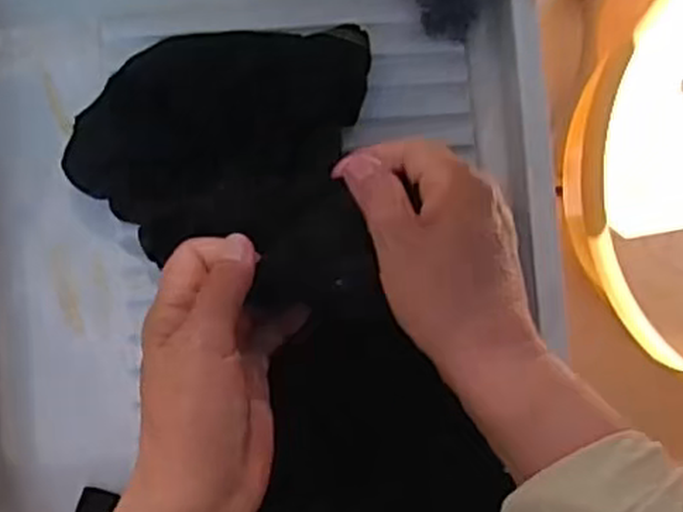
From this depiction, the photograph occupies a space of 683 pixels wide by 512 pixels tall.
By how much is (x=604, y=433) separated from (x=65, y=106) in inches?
13.20

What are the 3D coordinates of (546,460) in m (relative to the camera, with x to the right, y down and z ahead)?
(0.077, 0.079, 0.312)

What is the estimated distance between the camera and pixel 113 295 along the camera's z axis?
1.490 ft

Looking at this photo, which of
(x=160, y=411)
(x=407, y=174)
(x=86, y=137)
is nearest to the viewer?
(x=160, y=411)

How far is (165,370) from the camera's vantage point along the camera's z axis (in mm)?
335

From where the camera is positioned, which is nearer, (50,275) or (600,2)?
(50,275)

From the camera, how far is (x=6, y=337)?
0.435 meters

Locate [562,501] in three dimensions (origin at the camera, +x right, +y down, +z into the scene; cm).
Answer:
(8.0, 9.1, 29.9)

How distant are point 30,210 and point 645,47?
0.462m

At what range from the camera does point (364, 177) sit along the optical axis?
0.384 m

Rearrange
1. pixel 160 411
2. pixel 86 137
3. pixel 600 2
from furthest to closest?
pixel 600 2
pixel 86 137
pixel 160 411

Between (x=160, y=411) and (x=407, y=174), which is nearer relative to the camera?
(x=160, y=411)

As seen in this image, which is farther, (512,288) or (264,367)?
(264,367)

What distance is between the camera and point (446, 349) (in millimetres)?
332

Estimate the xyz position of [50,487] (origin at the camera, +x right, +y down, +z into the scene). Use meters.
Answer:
(-0.162, 0.129, 0.429)

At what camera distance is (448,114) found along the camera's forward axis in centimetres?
49.1

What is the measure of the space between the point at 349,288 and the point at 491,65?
6.97 inches

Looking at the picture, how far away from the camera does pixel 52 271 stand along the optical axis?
448 mm

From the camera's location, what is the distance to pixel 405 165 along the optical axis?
1.272 feet

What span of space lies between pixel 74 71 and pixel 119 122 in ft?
0.171

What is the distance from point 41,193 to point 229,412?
20.2 centimetres

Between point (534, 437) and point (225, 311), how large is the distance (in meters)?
0.136

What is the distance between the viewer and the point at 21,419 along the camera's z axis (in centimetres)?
43.1
